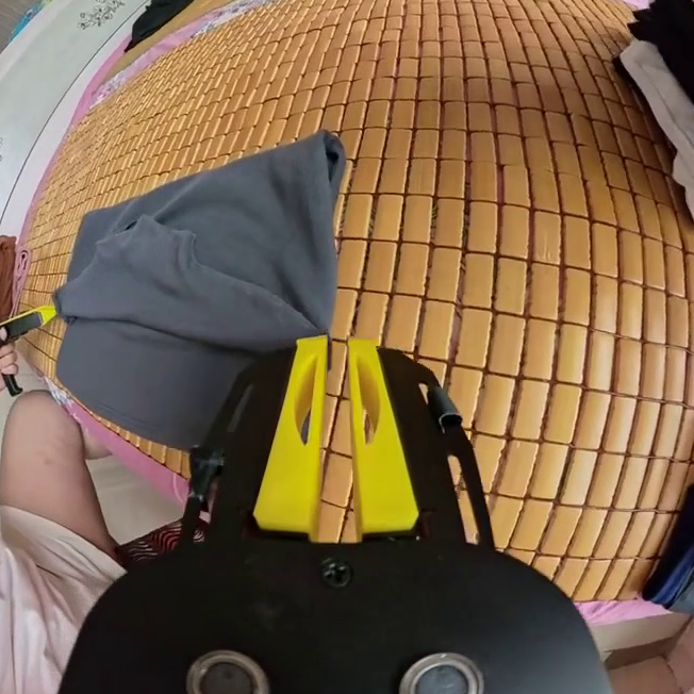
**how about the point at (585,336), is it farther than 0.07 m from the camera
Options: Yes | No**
Yes

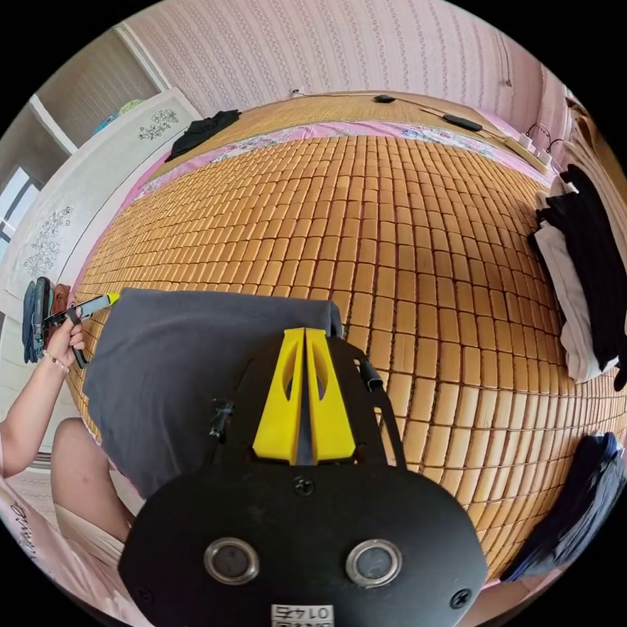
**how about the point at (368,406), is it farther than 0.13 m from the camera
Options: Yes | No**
No

